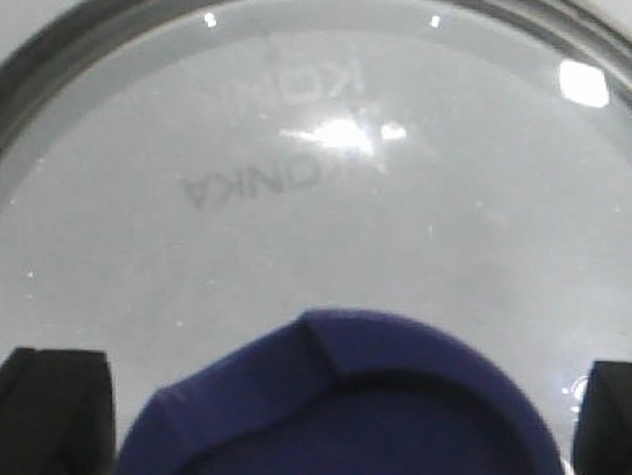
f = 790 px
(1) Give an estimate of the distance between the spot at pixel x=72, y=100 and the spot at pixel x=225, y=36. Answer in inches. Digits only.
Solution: 1.3
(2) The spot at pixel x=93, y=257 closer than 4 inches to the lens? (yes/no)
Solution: No
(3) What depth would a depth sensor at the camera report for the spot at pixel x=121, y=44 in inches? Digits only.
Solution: 6.1
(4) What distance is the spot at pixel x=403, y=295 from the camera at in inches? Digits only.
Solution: 6.3
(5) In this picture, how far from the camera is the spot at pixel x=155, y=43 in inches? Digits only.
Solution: 6.1
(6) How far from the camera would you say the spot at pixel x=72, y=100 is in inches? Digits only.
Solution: 6.2
